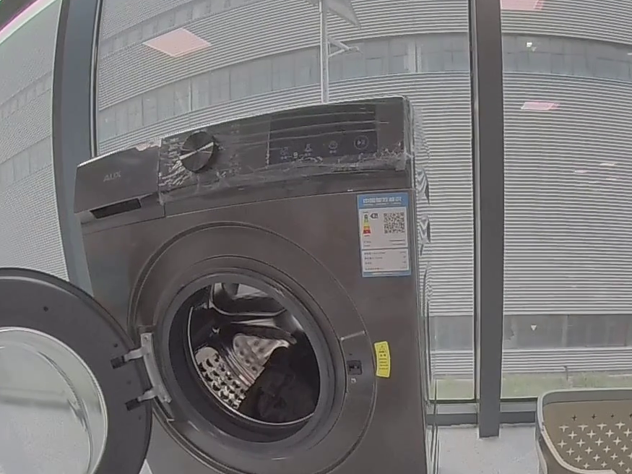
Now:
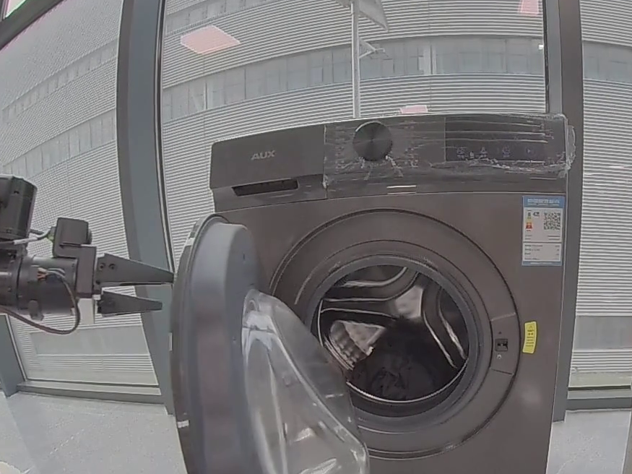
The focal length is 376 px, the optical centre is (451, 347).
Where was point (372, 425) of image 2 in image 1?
[244, 449]
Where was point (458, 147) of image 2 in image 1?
[282, 147]
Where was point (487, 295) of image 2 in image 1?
[331, 312]
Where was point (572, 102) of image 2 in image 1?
[490, 88]
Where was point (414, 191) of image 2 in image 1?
[242, 201]
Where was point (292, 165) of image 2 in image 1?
[135, 185]
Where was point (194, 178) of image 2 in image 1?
hidden
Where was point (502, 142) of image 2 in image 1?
[330, 136]
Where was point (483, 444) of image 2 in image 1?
out of view
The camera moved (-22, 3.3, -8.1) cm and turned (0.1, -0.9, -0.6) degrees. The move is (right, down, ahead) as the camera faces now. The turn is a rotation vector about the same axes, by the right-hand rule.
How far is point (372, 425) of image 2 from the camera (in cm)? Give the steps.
Same point in image 1: (244, 449)
Lens distortion: too large to triangulate
Depth by eye ≈ 69.5 cm
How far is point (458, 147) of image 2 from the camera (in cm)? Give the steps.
Same point in image 1: (282, 147)
Lens distortion: too large to triangulate
Depth by eye ≈ 51.5 cm
